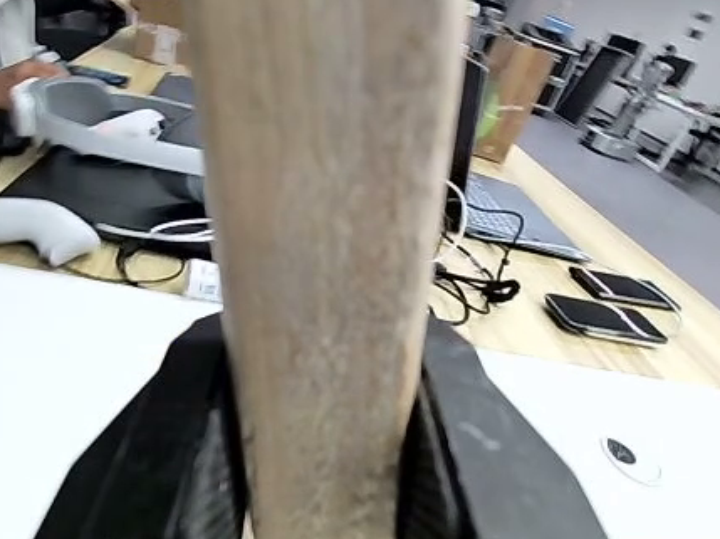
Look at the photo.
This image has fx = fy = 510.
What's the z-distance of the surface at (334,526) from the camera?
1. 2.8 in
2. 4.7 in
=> 1. 2.8 in
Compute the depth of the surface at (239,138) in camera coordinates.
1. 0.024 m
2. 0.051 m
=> 2. 0.051 m
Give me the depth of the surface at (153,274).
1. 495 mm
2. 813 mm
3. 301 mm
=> 1. 495 mm
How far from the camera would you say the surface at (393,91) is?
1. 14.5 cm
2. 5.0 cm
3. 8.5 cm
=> 2. 5.0 cm
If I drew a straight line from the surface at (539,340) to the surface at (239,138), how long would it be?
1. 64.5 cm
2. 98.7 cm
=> 1. 64.5 cm
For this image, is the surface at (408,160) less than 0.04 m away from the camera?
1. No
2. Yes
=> 1. No
